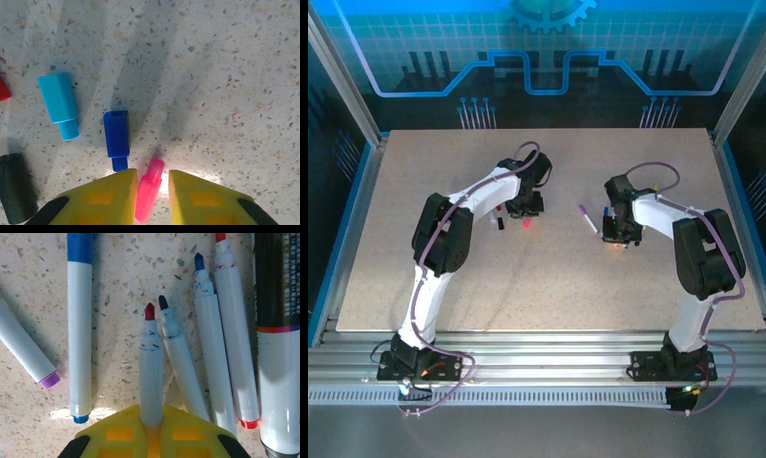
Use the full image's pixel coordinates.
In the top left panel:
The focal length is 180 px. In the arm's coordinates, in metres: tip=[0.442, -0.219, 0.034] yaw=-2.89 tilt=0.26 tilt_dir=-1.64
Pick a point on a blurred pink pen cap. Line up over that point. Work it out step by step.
Blurred pink pen cap: pixel (150, 188)
Going straight down, the gripper lands at: (150, 162)
Gap right in the picture ≈ -0.001 m
Gap up in the picture ≈ -0.014 m
Picture right, in the arm's axes = (cos(yaw), sin(yaw)) = (cos(-2.89), sin(-2.89)) = (-0.969, -0.249)
Picture up, in the arm's axes = (-sin(yaw), cos(yaw)) = (0.249, -0.969)
Move = gap right × picture right + gap up × picture up = -0.001 × (-0.969, -0.249) + (-0.014) × (0.249, -0.969) = (-0.003, 0.014) m
New position = tip + move = (0.442, -0.219) + (-0.003, 0.014) = (0.439, -0.205) m
Length of the move = √((-0.003)² + 0.014²) = 0.014 m
Already lined up (within 0.02 m)? 0.014 < 0.02, so yes
